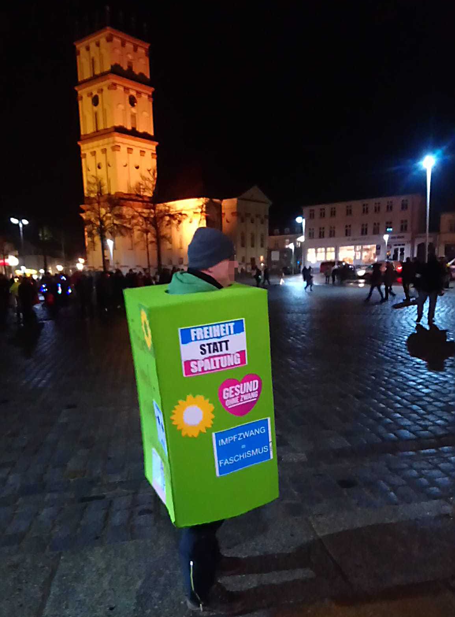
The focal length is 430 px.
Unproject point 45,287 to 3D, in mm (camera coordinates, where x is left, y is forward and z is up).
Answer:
(8644, 20438, 1020)

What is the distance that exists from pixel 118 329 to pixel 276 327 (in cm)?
520

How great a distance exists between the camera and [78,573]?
2865 millimetres

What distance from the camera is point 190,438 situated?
2238mm

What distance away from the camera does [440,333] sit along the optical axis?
11.1m

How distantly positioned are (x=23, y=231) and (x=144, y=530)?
277ft

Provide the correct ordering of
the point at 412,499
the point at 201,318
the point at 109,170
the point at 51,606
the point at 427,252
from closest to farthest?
the point at 201,318, the point at 51,606, the point at 412,499, the point at 427,252, the point at 109,170

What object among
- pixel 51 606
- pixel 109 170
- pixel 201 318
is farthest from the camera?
pixel 109 170

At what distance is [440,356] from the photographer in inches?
337

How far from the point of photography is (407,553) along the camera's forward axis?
2.96m

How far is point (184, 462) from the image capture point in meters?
2.26

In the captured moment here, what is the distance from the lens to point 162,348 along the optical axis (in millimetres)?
2074

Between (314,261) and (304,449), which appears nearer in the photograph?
(304,449)

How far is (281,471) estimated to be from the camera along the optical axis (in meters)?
4.17

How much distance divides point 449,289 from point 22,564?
2710cm

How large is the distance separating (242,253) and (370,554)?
7584 cm

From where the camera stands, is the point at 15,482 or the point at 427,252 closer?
the point at 15,482

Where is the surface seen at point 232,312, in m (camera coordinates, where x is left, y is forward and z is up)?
(-0.03, 2.21, -0.02)

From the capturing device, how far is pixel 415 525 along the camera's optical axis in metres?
3.27

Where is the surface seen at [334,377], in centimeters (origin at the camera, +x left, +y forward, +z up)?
(-184, 738, -119)

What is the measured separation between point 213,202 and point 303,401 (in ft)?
232

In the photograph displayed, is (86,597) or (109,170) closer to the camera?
(86,597)

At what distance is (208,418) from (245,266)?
6903cm
